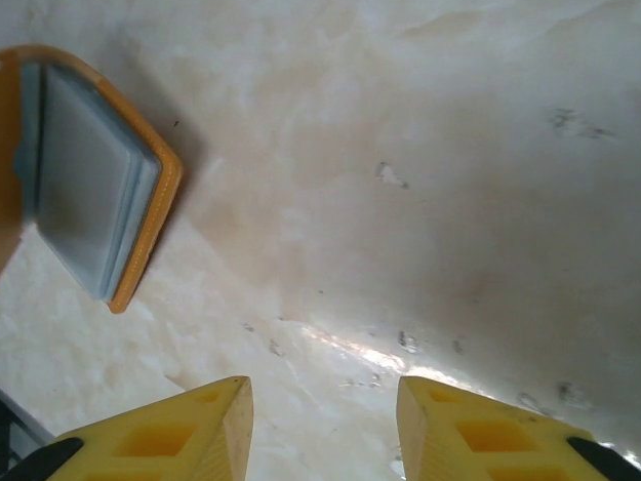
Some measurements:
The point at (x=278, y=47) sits 15.1 centimetres from the camera.
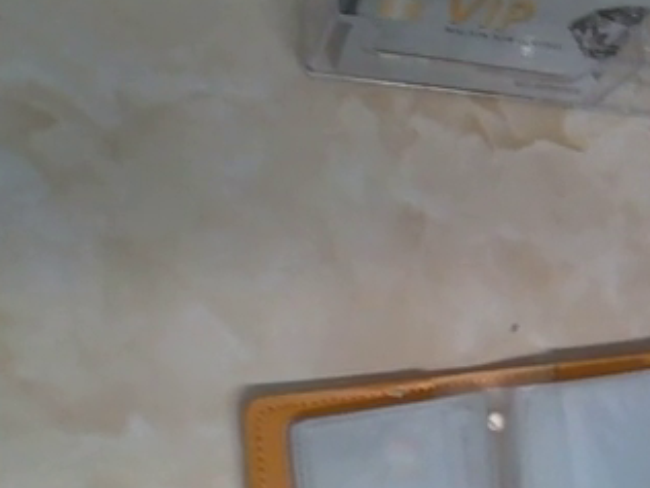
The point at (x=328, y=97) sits 24.9 centimetres from the camera.
